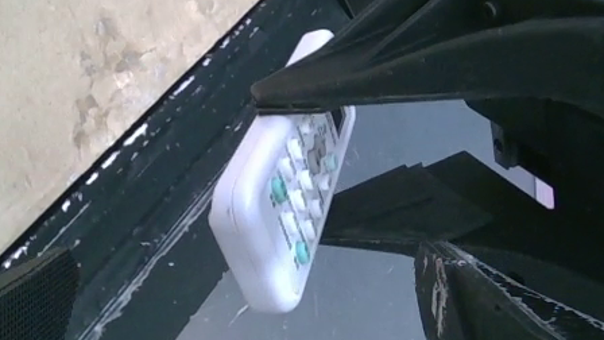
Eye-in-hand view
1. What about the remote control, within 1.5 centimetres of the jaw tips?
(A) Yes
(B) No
(B) No
